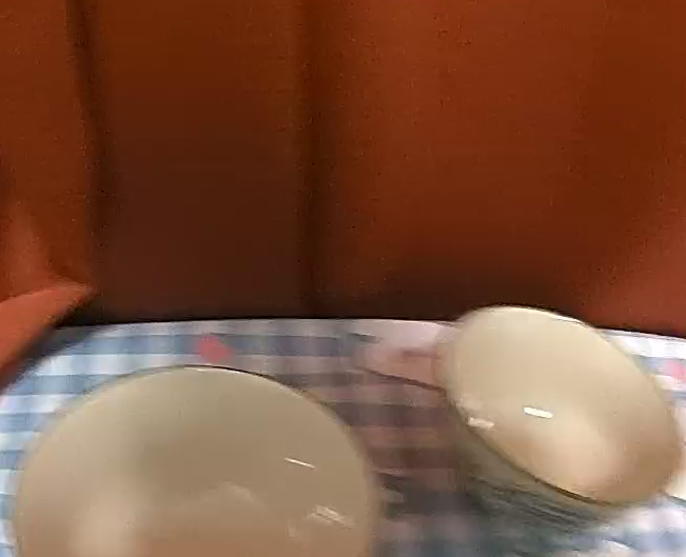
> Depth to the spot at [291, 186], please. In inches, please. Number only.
13.7
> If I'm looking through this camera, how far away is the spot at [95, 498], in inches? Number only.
8.6
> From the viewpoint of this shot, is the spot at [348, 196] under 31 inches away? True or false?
true
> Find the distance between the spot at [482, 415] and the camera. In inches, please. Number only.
12.1
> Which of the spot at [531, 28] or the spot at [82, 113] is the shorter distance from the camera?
spot at [82, 113]
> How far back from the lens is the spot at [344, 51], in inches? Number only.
12.1
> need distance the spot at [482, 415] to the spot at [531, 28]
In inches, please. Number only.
7.9
